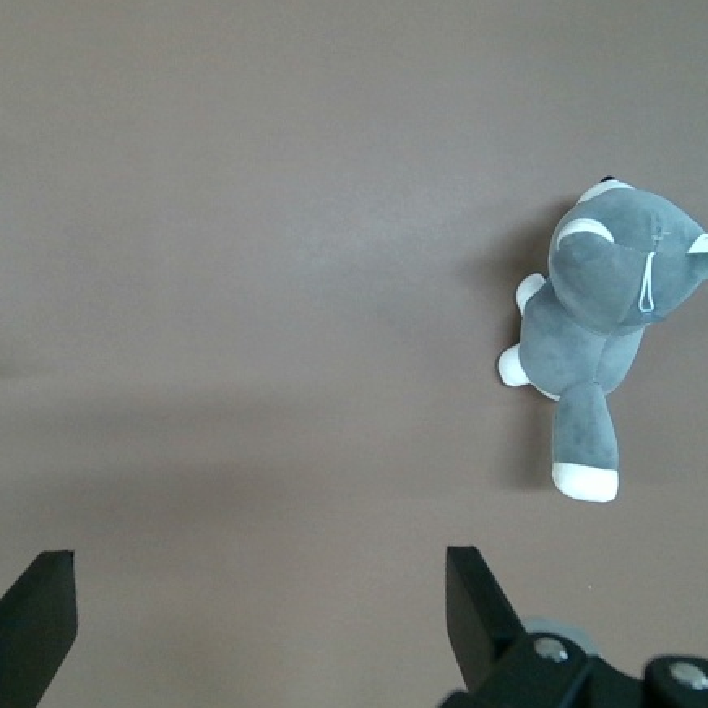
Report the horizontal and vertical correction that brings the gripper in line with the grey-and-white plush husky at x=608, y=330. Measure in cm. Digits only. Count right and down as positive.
[+26.5, -1.9]

